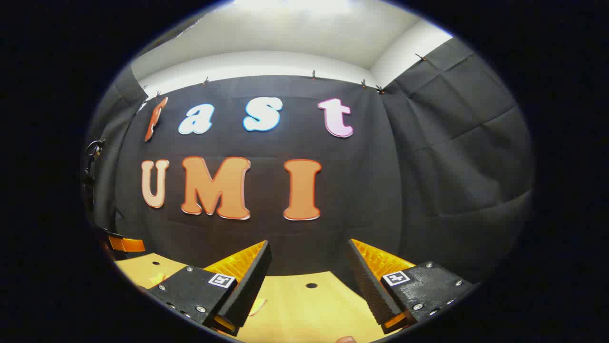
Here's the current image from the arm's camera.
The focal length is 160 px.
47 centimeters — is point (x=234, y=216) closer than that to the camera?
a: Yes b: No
b
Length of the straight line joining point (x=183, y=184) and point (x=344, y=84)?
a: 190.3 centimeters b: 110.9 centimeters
b
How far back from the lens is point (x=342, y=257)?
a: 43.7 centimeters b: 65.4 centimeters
b
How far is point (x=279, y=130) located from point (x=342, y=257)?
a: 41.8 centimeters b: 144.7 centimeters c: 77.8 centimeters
c
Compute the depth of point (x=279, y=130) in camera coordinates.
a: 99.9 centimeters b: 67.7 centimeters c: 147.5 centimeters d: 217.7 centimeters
b
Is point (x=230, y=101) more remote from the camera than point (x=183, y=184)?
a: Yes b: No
a
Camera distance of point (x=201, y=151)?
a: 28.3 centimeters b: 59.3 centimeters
b
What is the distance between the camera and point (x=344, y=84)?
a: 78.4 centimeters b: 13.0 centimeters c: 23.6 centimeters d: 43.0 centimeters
a
